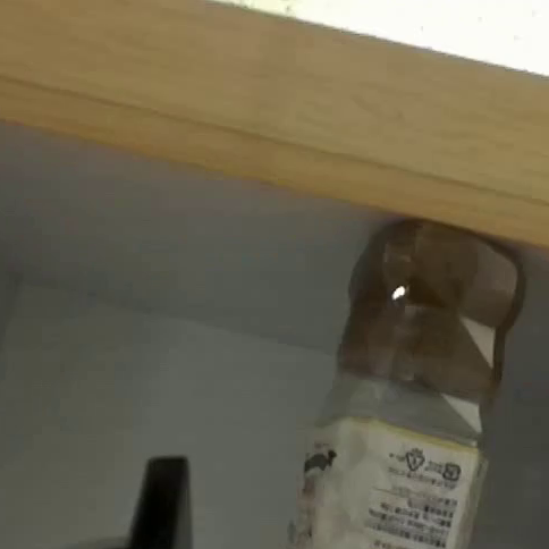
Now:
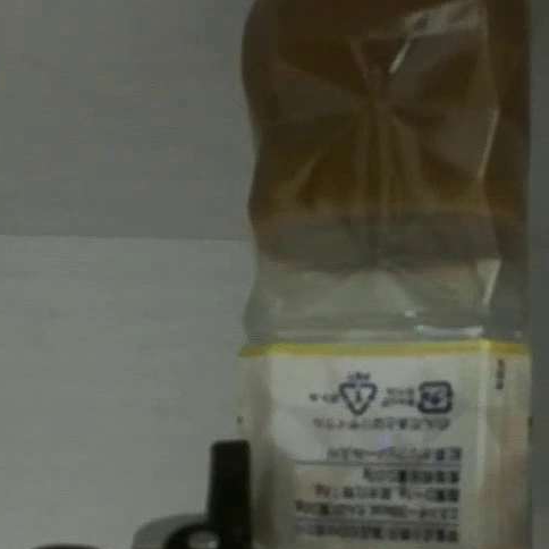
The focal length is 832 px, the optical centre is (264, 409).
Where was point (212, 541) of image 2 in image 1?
on the gripper
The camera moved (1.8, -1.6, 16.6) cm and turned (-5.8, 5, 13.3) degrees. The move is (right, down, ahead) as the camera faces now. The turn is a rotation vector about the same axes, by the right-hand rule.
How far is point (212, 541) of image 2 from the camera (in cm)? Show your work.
In image 1: it moves with the camera, so can't triangulate
Estimated depth ≈ 12.2 cm
